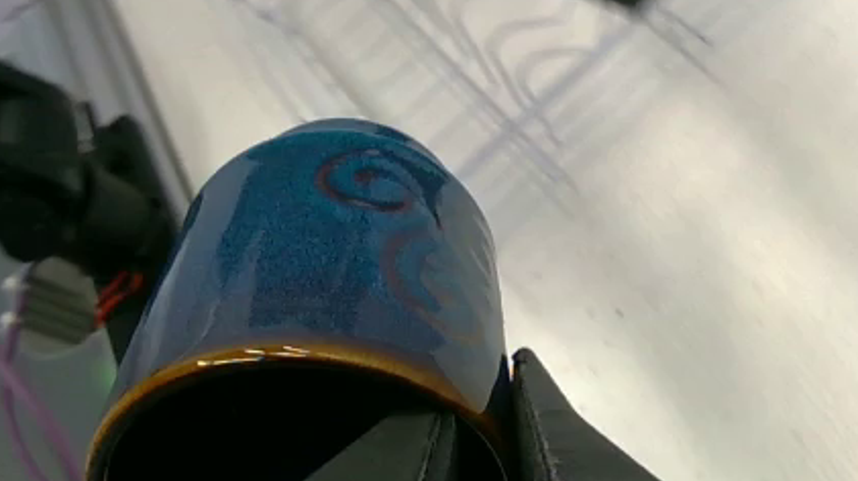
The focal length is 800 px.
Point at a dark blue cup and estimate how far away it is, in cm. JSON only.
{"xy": [325, 302], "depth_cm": 11.1}
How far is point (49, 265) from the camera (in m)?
0.548
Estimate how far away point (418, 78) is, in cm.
51.4
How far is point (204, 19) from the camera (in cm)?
61.2
